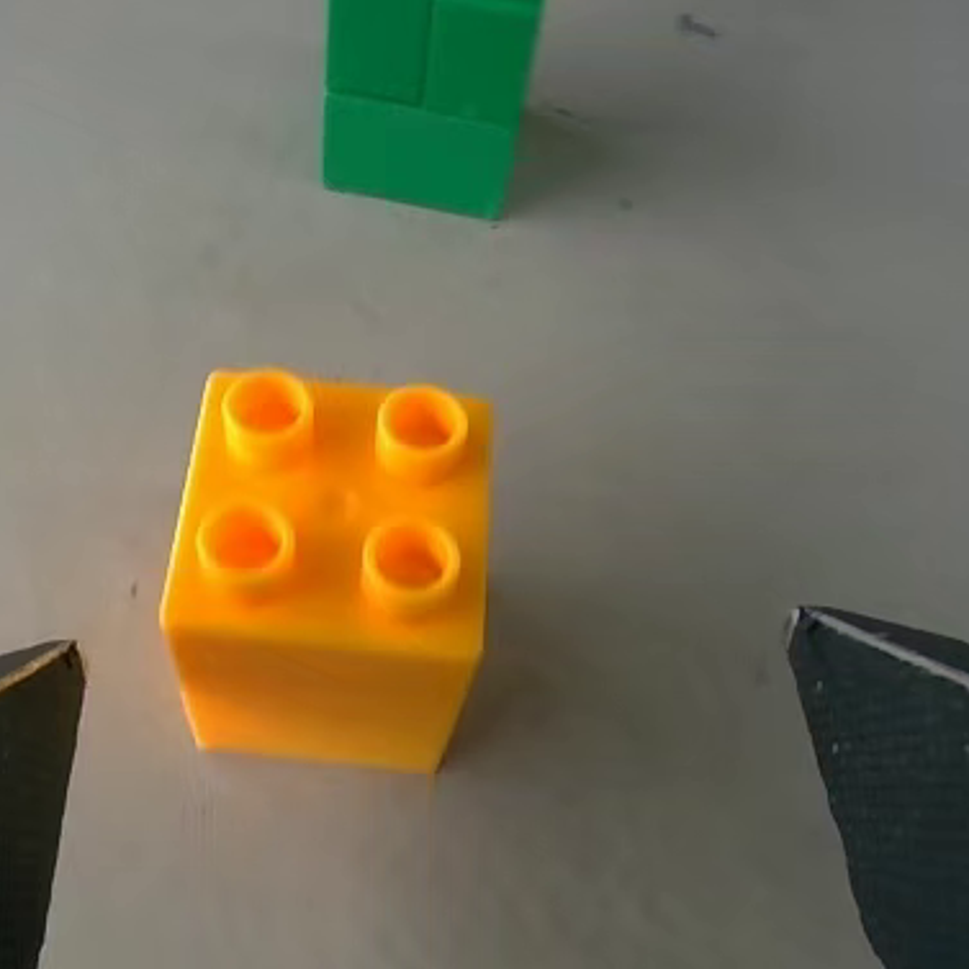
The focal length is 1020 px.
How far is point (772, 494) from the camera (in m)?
0.143
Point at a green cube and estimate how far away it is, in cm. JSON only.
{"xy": [399, 152], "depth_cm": 16.3}
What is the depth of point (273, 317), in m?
0.160
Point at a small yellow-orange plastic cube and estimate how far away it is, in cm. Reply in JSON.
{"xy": [325, 597], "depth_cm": 9.7}
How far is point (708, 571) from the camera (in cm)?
13.6
